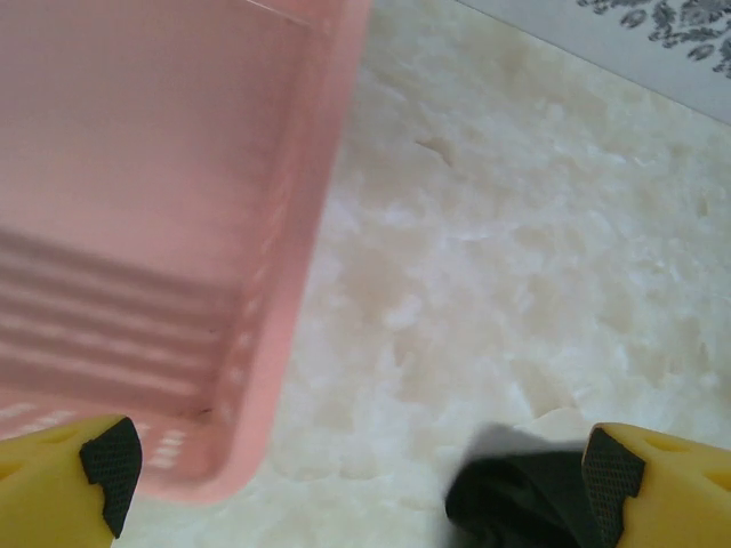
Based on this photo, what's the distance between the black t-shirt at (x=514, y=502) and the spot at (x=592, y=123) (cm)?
26.2 centimetres or so.
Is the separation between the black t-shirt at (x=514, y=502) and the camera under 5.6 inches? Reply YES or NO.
NO.
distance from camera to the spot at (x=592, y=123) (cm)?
Depth: 32.3 centimetres.
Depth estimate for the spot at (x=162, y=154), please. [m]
The depth is 0.231 metres.
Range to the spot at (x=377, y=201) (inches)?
The depth is 10.3 inches.
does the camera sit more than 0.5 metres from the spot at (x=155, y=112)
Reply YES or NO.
NO.
